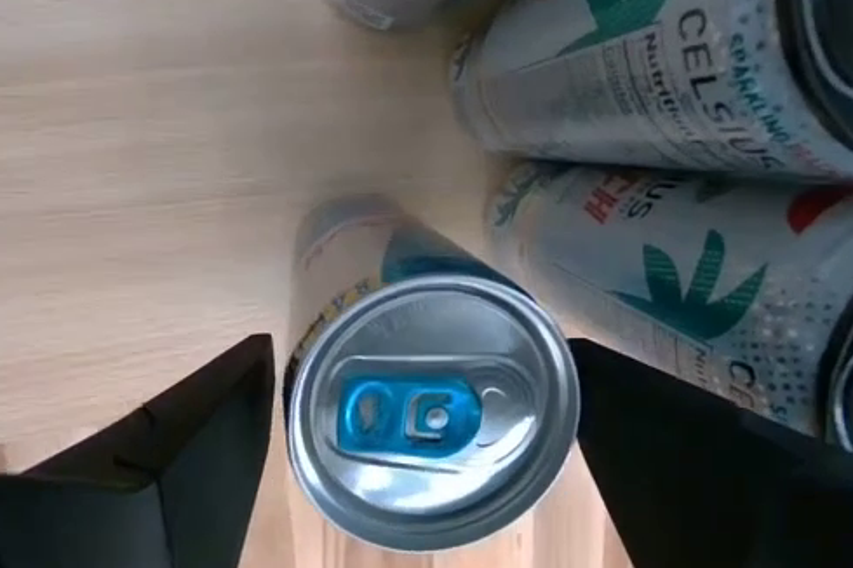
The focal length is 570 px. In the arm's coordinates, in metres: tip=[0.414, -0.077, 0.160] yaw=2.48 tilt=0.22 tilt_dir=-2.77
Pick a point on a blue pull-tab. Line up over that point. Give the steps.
Blue pull-tab: at (406, 415)
Spot straight below the gripper: (434, 357)
Error right in the image ≈ -0.008 m
Error up in the image ≈ -0.005 m
Image right, in the arm's axes = (cos(yaw), sin(yaw)) = (cos(2.48), sin(2.48)) = (-0.789, 0.614)
Image up, in the arm's axes = (-sin(yaw), cos(yaw)) = (-0.614, -0.789)
Move = error right · image right + error up · image up = -0.008 · (-0.789, 0.614) + (-0.005) · (-0.614, -0.789) = (0.009, -0.001) m
Target = tip + move = (0.414, -0.077) + (0.009, -0.001) = (0.423, -0.078) m
Distance to move = √(0.009² + (-0.001)²) = 0.009 m
Already lined up (within 0.02 m)? 0.009 < 0.02, so yes
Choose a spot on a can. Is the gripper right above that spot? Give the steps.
Can: at (432, 380)
Spot straight below the gripper: (434, 357)
Error right in the image ≈ -0.003 m
Error up in the image ≈ 0.001 m
Image right, in the arm's axes = (cos(yaw), sin(yaw)) = (cos(2.48), sin(2.48)) = (-0.789, 0.614)
Image up, in the arm's axes = (-sin(yaw), cos(yaw)) = (-0.614, -0.789)
Move = error right · image right + error up · image up = -0.003 · (-0.789, 0.614) + 0.001 · (-0.614, -0.789) = (0.002, -0.003) m
Target = tip + move = (0.414, -0.077) + (0.002, -0.003) = (0.416, -0.080) m
Distance to move = √(0.002² + (-0.003)²) = 0.004 m
Lined up (within 0.02 m)? 0.004 < 0.02, so yes
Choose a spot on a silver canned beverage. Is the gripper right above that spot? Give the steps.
Silver canned beverage: at (745, 281)
Spot straight below the gripper: (434, 357)
Error right in the image ≈ 0.050 m
Error up in the image ≈ 0.017 m
Image right, in the arm's axes = (cos(yaw), sin(yaw)) = (cos(2.48), sin(2.48)) = (-0.789, 0.614)
Image up, in the arm's axes = (-sin(yaw), cos(yaw)) = (-0.614, -0.789)
Move = error right · image right + error up · image up = 0.050 · (-0.789, 0.614) + 0.017 · (-0.614, -0.789) = (-0.050, 0.017) m
Target = tip + move = (0.414, -0.077) + (-0.050, 0.017) = (0.364, -0.060) m
Distance to move = √((-0.050)² + 0.017²) = 0.053 m
Lined up (within 0.02 m)? 0.053 ≥ 0.02, so no
